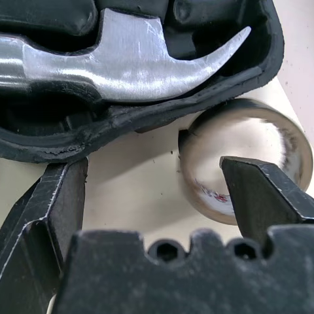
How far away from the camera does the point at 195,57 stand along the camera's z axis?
4.24 inches

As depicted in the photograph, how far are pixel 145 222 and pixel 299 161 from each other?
7.7cm

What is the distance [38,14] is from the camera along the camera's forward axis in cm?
8.3

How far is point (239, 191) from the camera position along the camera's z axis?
0.098 metres

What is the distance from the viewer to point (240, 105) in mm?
113

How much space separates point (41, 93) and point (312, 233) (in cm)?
8.4

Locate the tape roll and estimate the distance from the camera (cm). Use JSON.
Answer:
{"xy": [209, 152], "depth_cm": 12.1}

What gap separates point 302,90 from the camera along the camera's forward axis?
15.7cm

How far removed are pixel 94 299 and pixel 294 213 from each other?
0.051 m

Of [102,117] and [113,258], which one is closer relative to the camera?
[113,258]

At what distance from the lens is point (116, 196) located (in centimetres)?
10.9

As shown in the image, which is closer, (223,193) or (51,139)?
(51,139)

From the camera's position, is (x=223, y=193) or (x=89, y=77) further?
(x=223, y=193)

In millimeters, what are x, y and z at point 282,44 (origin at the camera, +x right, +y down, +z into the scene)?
(52, -47, 111)

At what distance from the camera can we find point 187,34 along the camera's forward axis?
0.106 metres

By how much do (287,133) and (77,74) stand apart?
0.095 metres

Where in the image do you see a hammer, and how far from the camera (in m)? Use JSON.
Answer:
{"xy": [108, 61], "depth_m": 0.089}

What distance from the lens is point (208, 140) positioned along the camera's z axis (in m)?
0.119

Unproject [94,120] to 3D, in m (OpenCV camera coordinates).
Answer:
(-0.022, -0.013, 0.092)
